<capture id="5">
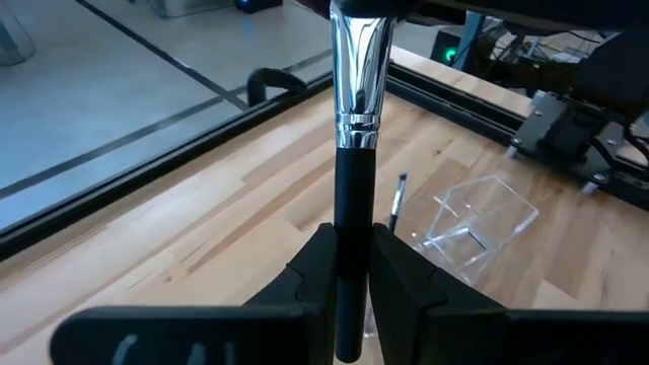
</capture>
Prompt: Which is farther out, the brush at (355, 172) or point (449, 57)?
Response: point (449, 57)

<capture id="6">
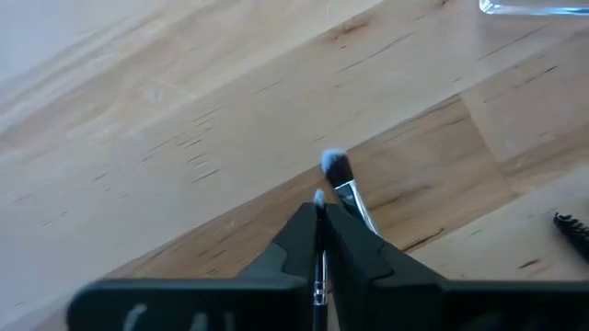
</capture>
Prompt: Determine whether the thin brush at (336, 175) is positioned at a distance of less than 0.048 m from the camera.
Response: no

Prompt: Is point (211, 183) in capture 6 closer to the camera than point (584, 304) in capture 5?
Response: yes

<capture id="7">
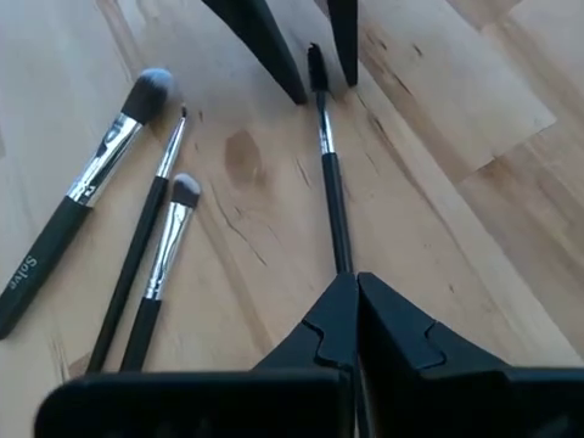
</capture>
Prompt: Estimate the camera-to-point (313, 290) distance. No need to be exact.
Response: approximately 0.15 m

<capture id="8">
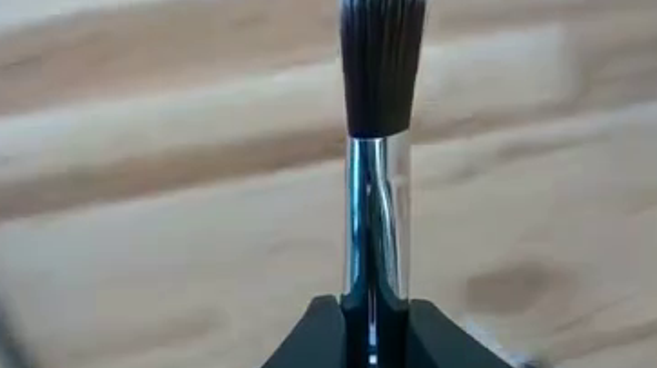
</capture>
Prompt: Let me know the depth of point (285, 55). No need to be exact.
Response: approximately 0.25 m

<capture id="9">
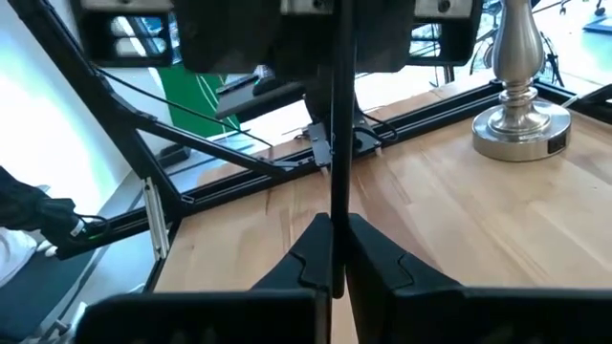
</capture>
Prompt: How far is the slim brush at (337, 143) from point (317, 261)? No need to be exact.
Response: approximately 0.04 m

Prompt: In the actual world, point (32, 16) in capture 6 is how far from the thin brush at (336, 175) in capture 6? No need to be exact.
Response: approximately 0.12 m

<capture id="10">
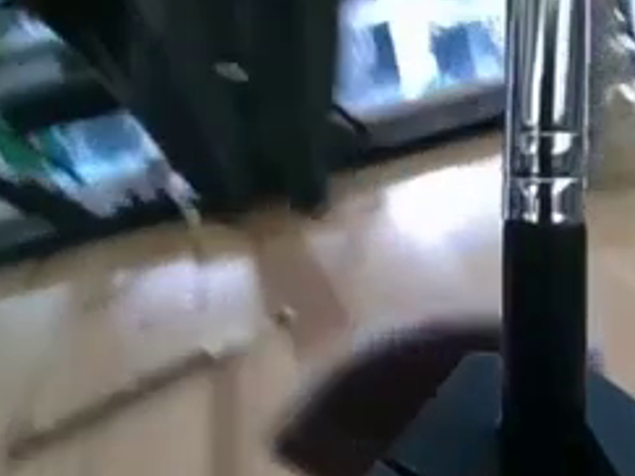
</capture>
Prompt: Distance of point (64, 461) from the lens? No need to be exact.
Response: approximately 0.42 m

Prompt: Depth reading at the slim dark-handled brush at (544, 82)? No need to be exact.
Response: approximately 0.08 m

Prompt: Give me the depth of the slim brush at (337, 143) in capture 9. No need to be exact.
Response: approximately 0.09 m

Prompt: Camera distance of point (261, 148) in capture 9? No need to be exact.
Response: approximately 0.78 m

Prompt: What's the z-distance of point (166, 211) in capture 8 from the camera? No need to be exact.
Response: approximately 0.22 m

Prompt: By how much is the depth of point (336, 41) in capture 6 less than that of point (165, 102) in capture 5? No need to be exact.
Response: 1.98 m

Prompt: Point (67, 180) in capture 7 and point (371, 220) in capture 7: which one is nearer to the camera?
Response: point (371, 220) in capture 7

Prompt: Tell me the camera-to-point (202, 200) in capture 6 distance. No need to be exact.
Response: approximately 0.10 m

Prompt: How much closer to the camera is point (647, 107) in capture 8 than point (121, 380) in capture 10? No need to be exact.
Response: 0.23 m

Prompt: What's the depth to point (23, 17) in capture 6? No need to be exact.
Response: approximately 0.11 m

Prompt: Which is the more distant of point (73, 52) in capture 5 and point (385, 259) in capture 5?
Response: point (73, 52) in capture 5

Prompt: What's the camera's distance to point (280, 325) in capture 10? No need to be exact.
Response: approximately 0.48 m

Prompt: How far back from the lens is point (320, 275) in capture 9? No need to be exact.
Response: approximately 0.06 m

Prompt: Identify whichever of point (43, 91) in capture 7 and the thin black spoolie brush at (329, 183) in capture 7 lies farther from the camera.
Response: point (43, 91) in capture 7

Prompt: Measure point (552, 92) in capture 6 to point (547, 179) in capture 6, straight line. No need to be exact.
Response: approximately 0.03 m

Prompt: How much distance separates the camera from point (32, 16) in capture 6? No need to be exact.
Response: approximately 0.11 m

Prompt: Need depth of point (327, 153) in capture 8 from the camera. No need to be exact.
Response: approximately 0.24 m

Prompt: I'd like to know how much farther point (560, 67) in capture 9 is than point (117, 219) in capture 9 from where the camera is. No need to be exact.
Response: approximately 1.74 m

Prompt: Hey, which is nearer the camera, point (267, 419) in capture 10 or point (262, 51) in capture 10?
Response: point (262, 51) in capture 10

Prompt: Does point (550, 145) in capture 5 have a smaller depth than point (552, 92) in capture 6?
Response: no

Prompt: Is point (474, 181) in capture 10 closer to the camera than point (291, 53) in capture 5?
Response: yes

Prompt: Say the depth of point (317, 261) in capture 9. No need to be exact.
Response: approximately 0.07 m

